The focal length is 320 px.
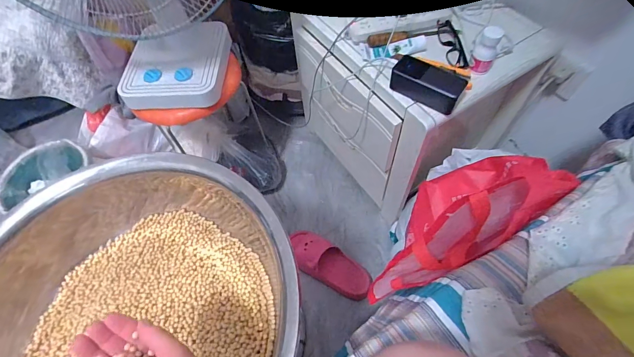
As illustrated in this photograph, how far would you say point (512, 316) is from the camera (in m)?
0.377

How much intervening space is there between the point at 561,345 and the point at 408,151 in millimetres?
436

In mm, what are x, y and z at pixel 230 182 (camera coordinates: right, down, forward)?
(-130, 7, 490)

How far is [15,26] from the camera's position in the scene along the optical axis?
44.54 inches

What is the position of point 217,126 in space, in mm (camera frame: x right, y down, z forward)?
(-309, -161, 1012)

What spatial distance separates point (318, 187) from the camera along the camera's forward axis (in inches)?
43.74

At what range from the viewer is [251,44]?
1042 millimetres

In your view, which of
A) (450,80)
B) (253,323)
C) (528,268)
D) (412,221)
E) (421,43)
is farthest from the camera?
(412,221)

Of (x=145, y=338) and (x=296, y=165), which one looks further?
(x=296, y=165)

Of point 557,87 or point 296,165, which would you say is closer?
point 557,87

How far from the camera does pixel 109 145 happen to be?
1019 mm

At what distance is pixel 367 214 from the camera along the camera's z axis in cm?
103.8

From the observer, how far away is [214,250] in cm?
54.8

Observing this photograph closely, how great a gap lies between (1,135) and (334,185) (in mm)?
1211

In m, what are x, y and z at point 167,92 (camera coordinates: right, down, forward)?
(-0.337, -0.194, 0.732)

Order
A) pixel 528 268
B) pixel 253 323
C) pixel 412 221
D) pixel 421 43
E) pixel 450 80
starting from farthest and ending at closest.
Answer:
pixel 412 221 > pixel 421 43 > pixel 450 80 > pixel 253 323 > pixel 528 268

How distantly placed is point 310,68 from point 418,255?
0.577 metres

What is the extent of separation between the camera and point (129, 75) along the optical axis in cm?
75.7

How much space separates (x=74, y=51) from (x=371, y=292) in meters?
1.371

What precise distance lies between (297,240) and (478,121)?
666 mm

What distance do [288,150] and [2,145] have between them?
40.62 inches

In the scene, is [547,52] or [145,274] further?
[547,52]

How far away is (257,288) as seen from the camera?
1.655ft
